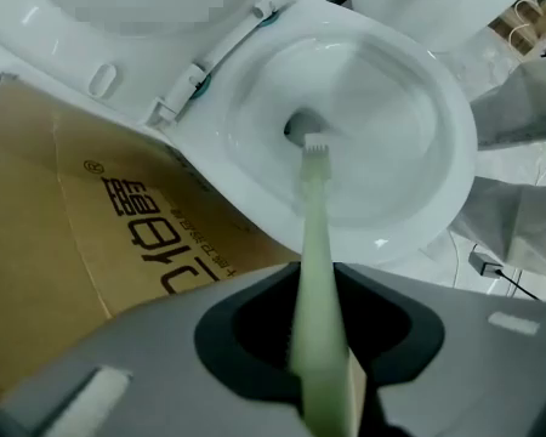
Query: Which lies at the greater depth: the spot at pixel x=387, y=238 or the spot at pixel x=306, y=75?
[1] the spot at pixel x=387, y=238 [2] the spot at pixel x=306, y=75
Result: 2
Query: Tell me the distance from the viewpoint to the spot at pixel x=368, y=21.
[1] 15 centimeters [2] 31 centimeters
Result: 1
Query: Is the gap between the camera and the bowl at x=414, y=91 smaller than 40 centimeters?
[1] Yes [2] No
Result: 1
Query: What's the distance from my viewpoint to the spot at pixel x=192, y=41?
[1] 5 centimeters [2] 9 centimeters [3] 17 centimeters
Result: 3
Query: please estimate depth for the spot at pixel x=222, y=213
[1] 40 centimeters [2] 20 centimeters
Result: 1
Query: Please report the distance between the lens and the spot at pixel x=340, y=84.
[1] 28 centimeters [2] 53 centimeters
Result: 1
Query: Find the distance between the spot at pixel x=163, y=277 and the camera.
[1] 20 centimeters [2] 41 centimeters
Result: 1
